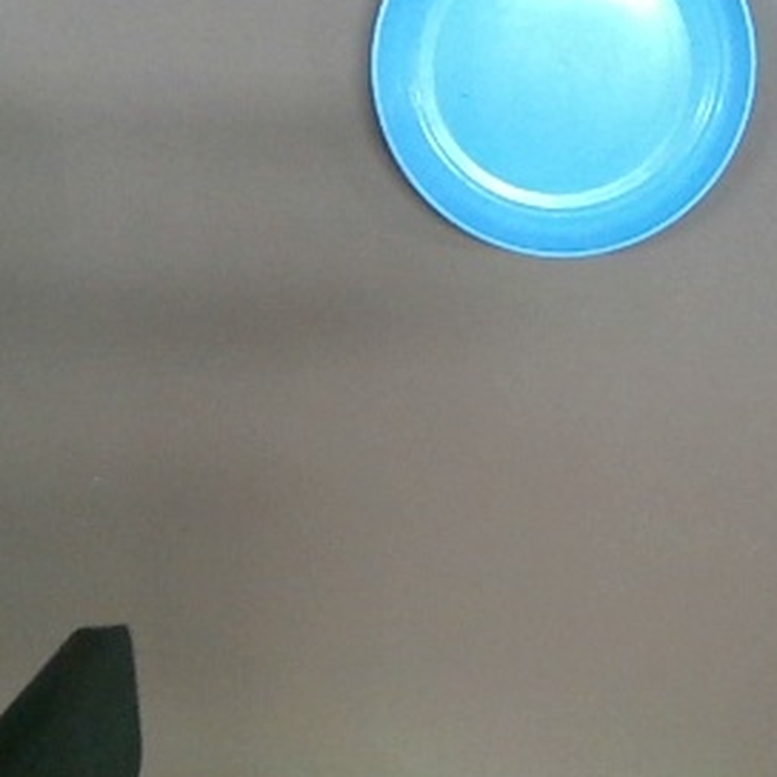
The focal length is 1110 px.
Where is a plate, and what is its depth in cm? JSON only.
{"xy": [564, 55], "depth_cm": 57.9}
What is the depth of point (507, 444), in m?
0.633
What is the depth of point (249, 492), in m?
0.636
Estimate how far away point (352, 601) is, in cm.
65.2
